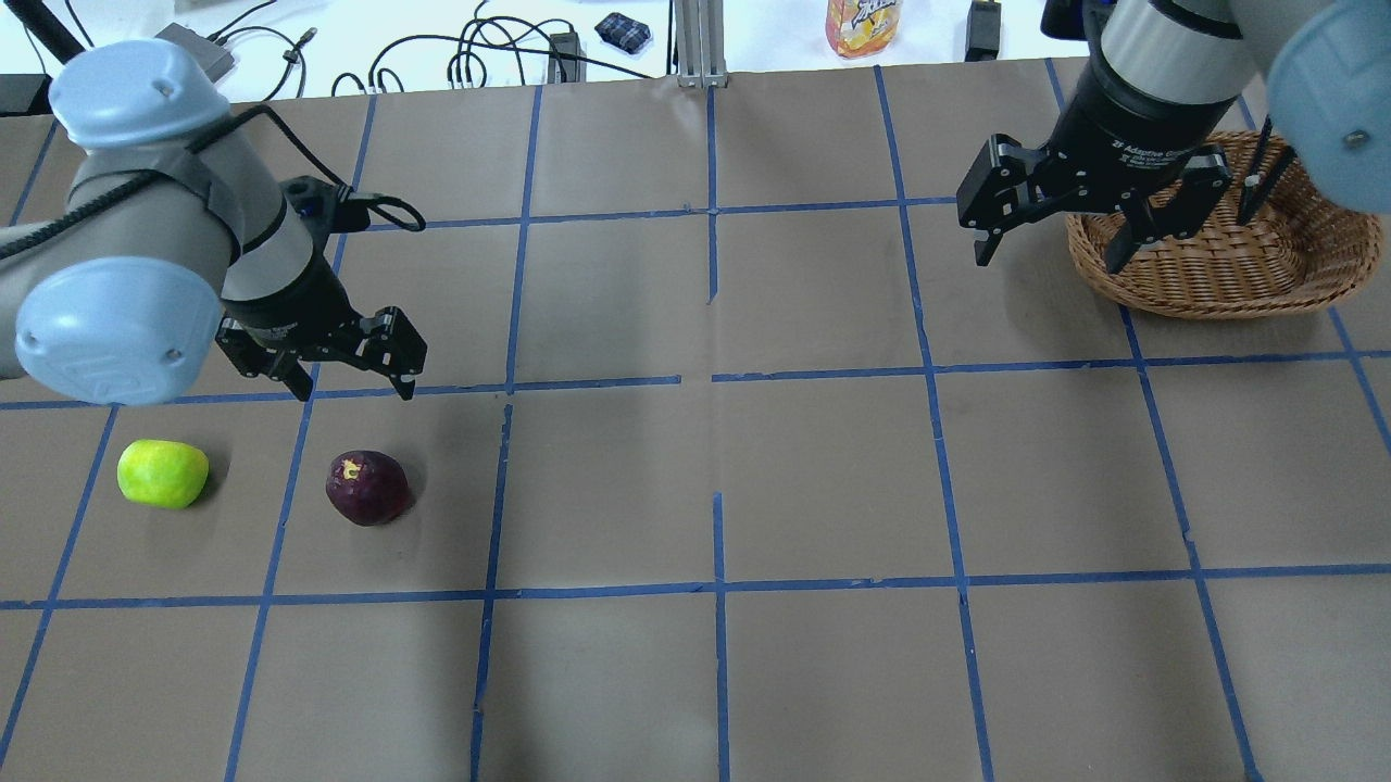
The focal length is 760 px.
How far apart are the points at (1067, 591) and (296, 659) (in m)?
0.789
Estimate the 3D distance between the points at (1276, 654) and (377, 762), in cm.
87.6
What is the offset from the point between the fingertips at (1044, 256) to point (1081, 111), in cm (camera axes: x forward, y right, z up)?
-13.1, -4.0, 5.6
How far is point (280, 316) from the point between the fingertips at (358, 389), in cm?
15.6
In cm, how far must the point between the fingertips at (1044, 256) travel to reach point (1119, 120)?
16.1
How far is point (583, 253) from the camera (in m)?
0.965
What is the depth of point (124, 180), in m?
0.385
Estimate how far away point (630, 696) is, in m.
0.746
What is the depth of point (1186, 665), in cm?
73.4
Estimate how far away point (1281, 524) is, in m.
0.781
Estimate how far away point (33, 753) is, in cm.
75.4
